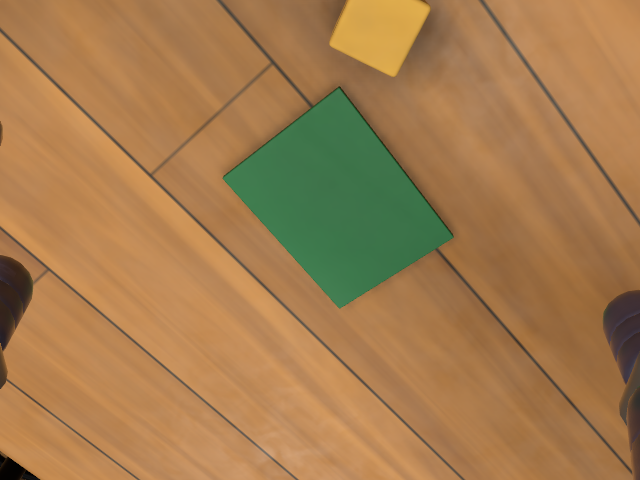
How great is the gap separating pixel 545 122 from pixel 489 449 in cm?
33.7

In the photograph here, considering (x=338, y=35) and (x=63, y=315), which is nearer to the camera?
(x=338, y=35)

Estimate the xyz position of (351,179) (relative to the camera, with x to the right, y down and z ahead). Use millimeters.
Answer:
(25, -48, 478)

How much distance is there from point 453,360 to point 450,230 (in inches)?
5.33

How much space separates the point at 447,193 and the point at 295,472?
13.74 inches

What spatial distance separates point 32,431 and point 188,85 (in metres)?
0.420

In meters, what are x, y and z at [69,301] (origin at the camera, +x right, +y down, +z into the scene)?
(-0.233, 0.057, 0.557)

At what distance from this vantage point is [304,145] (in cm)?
46.8

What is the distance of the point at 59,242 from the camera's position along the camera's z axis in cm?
52.9

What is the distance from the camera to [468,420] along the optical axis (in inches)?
23.29

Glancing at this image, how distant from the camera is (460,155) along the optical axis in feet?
1.542

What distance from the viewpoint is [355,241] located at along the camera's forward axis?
50.3 cm

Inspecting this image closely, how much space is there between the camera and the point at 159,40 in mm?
445

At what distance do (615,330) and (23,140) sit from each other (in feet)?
1.545

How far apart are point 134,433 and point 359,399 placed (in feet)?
0.790

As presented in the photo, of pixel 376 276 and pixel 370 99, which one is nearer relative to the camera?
pixel 370 99

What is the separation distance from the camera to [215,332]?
0.562m

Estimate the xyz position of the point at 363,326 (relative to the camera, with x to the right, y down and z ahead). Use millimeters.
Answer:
(40, 79, 549)

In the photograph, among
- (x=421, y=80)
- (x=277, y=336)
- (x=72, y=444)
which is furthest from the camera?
(x=72, y=444)

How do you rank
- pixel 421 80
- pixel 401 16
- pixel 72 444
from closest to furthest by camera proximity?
pixel 401 16
pixel 421 80
pixel 72 444

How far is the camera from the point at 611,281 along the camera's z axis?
1.679 ft

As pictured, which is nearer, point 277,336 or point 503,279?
point 503,279

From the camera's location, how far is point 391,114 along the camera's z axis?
45.9cm
